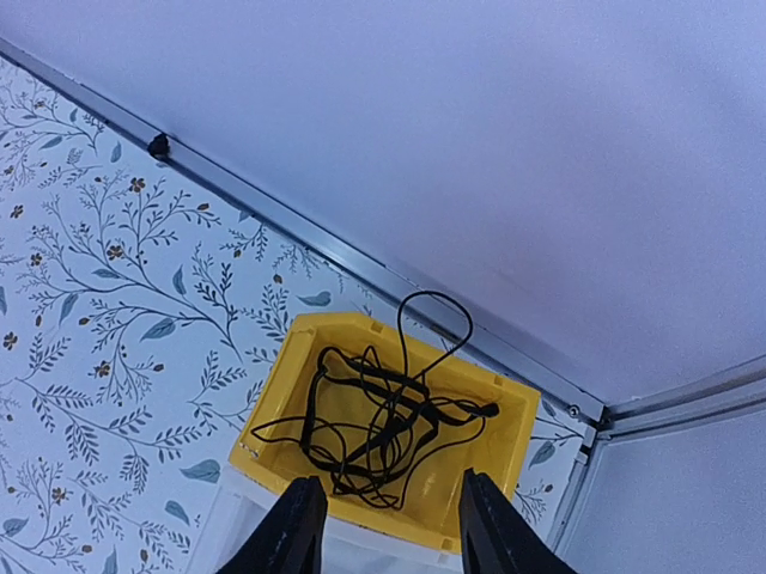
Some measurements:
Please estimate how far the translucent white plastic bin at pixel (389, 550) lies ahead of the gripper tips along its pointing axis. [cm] 5.5 centimetres
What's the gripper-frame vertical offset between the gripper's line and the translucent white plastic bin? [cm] Down by 13.8 centimetres
